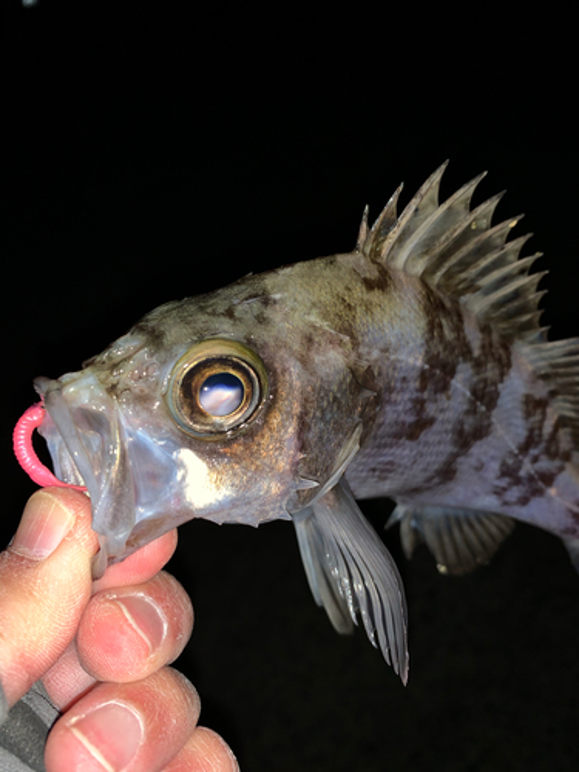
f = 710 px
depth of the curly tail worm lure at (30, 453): 5 inches
